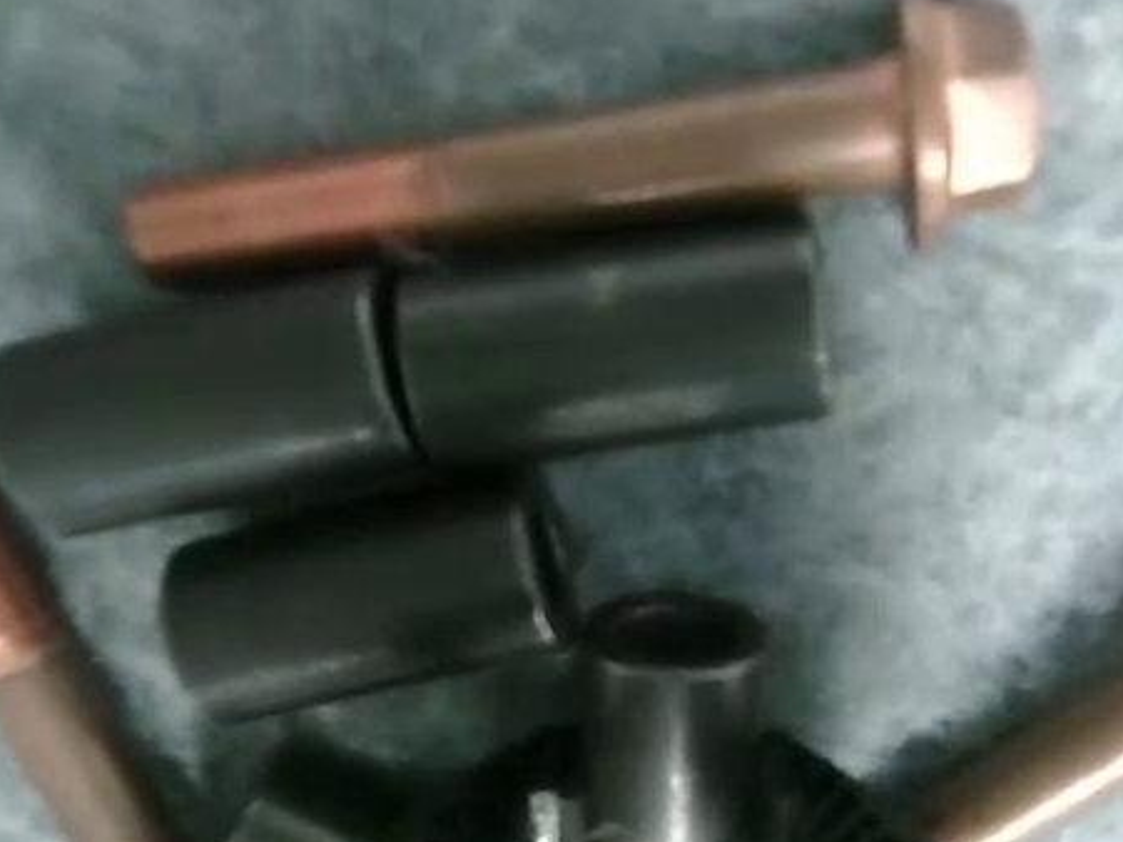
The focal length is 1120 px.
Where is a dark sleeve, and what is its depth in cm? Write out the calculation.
Location: (666, 835)
Edge pixels: (583, 785), (760, 783)
Size in pixels = √((760 - 583)² + (785 - 783)²) = 177 px
Physical size ≈ 1.7 cm
Depth = focal length · physical size / size in pixels = 1120 · 1.7 / 177 = 10.8 cm
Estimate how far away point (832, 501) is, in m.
0.105
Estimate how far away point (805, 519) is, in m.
0.106
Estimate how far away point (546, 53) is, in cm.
8.9
